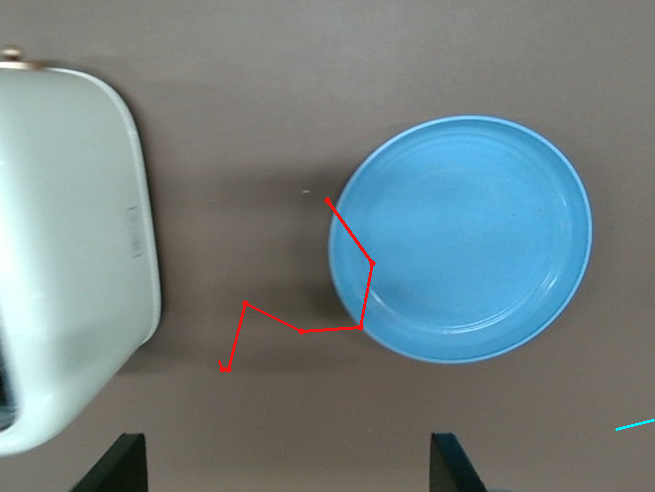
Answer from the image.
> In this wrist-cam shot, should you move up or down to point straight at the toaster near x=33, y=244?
Up
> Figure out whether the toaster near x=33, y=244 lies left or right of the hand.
Left
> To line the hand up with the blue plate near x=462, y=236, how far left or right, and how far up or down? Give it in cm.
12.4cm right and 6.2cm up
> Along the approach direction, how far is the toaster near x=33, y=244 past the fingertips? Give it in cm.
9.3cm
